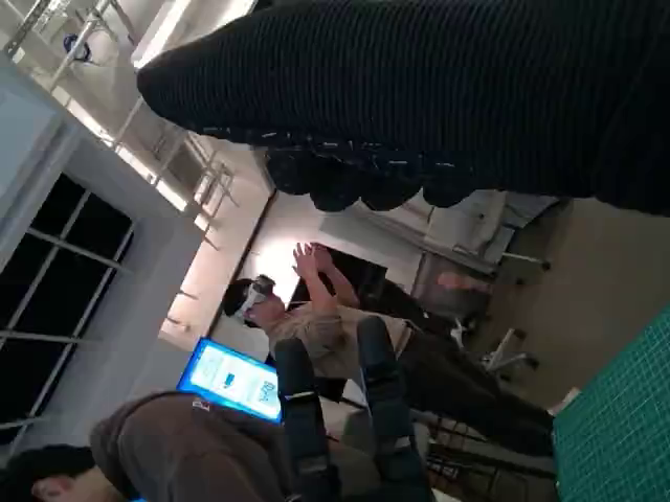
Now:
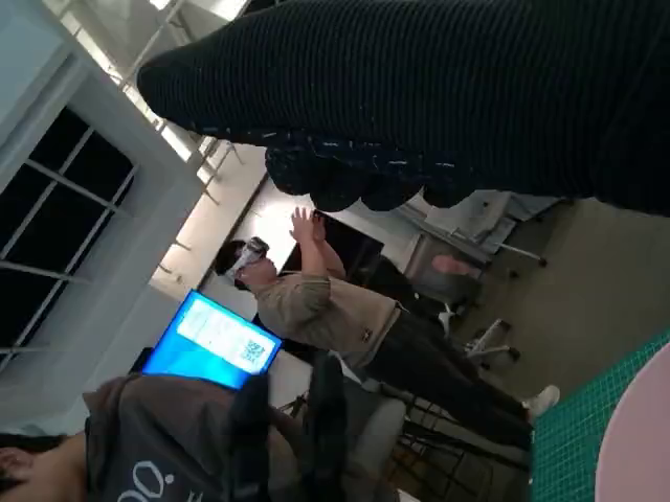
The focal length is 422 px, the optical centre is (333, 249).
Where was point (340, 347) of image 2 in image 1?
[356, 375]
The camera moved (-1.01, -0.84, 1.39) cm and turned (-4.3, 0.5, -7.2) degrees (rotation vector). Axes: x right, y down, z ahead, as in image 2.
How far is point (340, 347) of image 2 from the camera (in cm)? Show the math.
Match in image 1: (356, 375)
Lens distortion: small
Without the rotation = (356, 375) rotated by (4.3, -0.5, 7.2) degrees = (338, 343)
Parallax in y = 343 - 347 = -4 px, too small to triangulate
Depth by eye: about 128.0 cm
